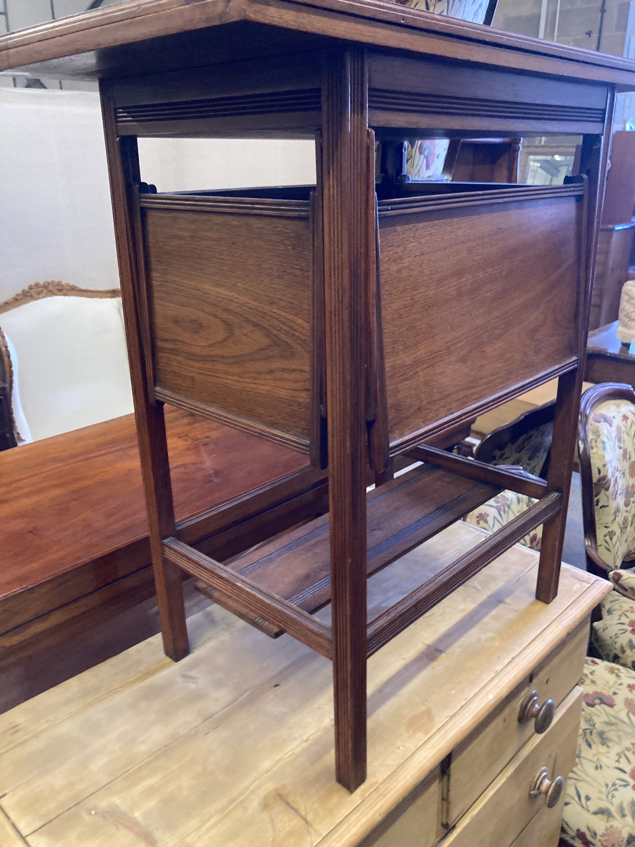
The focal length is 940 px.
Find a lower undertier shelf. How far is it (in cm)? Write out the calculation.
Position in the image: (384, 540)
Endpoints: (219, 604), (499, 487)
Size in the image = √((499 - 219)² + (604 - 487)²) = 303 px
True size ≈ 34.6 cm
Depth = focal length · true size / size in the image = 940 · 34.6 / 303 = 107.3 cm
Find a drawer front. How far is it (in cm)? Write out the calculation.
Position in the image: (509, 728)
Endpoints: (443, 818), (587, 621)
Size in the image = √((587 - 443)² + (818 - 621)²) = 244 px
True size ≈ 27.0 cm
Depth = focal length · true size / size in the image = 940 · 27.0 / 244 = 104.0 cm
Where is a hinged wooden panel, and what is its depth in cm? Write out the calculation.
Position in the image: (476, 299)
Endpoints: (392, 449), (542, 187)
Size in the image = √((542 - 392)² + (449 - 187)²) = 302 px
True size ≈ 28.6 cm
Depth = focal length · true size / size in the image = 940 · 28.6 / 302 = 89.0 cm
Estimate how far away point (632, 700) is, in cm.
130.5
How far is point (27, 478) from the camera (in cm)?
127.0
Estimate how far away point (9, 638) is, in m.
1.03
